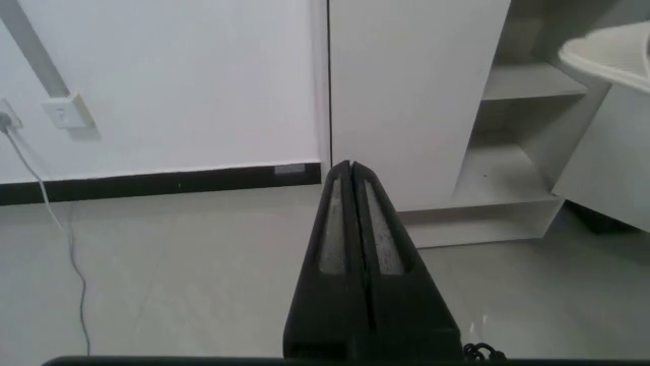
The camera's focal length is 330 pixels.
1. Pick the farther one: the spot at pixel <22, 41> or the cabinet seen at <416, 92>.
spot at pixel <22, 41>
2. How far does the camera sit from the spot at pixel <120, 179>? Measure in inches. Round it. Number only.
36
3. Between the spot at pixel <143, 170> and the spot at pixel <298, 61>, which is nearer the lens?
spot at pixel <298, 61>
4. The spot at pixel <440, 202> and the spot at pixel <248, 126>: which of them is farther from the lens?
spot at pixel <248, 126>
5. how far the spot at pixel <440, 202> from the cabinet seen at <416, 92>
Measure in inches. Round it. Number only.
11
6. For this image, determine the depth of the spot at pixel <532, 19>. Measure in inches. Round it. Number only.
29
